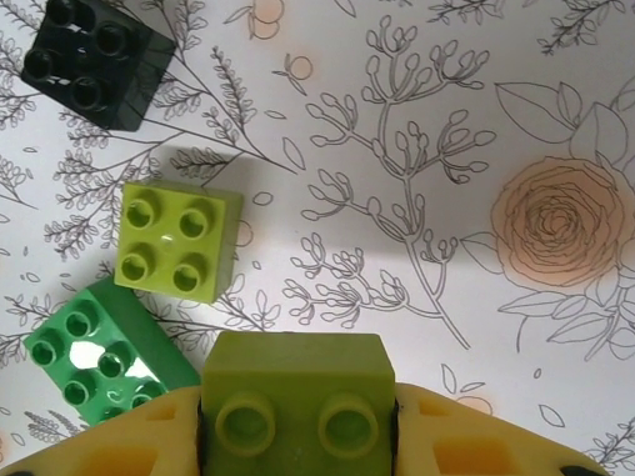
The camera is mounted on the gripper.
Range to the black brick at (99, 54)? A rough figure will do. 0.13 metres
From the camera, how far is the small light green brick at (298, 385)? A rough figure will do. 0.08 metres
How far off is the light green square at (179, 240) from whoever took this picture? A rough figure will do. 0.14 metres
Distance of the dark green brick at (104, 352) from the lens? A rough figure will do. 0.14 metres
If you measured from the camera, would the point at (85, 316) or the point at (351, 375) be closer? the point at (351, 375)
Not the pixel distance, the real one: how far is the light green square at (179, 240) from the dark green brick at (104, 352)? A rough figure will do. 0.04 metres
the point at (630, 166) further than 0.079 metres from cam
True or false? true
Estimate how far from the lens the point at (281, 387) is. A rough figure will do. 0.08 metres
